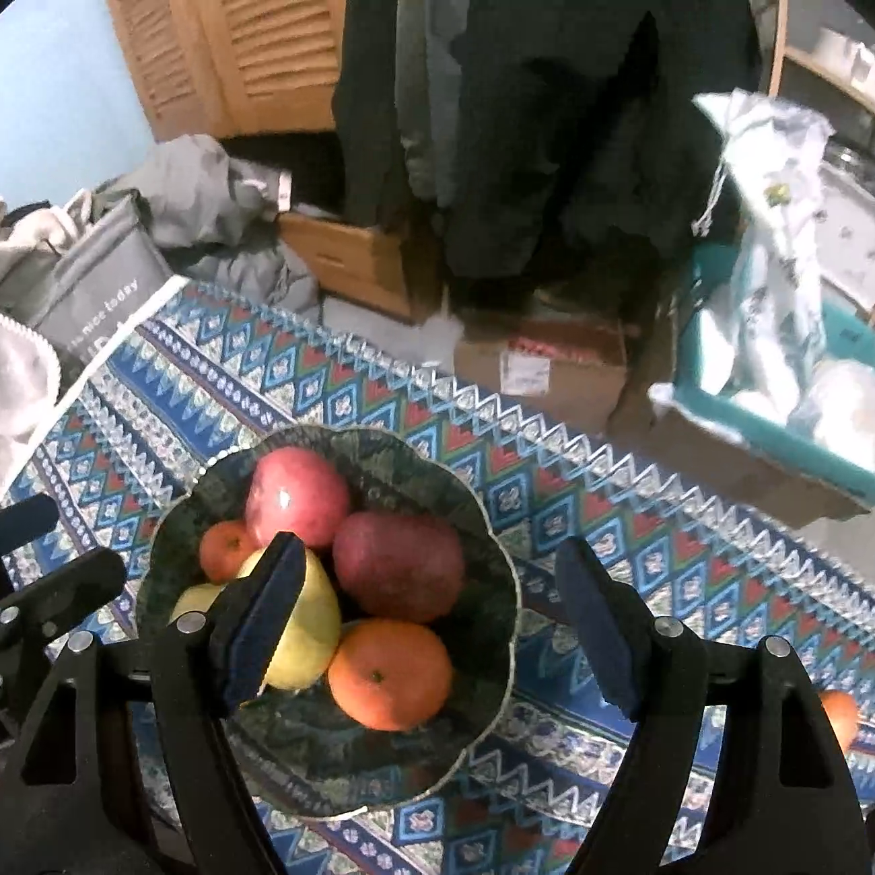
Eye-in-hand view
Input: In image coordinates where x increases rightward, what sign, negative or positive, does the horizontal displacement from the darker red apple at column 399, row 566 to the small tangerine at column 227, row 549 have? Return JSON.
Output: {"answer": "negative"}
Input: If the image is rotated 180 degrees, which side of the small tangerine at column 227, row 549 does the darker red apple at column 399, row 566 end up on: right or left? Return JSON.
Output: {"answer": "left"}
